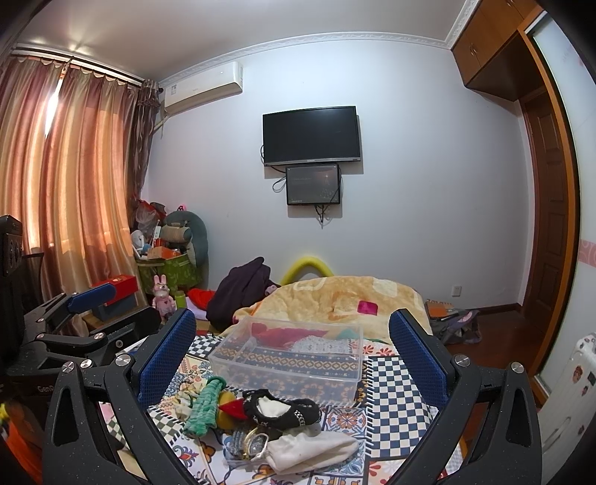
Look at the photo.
Depth reading at the surface at (362, 175)? Report lengths in feet.
5.3 ft.
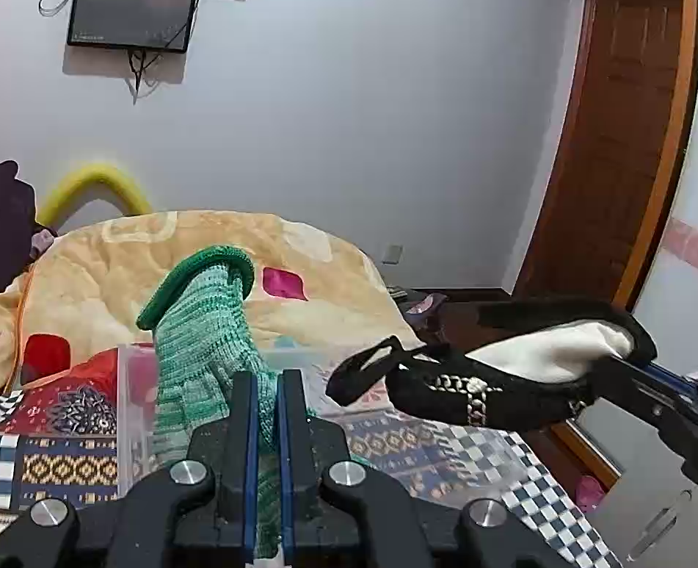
Depth reading at the surface at (258, 383)? Report lengths in feet.
0.4 ft.
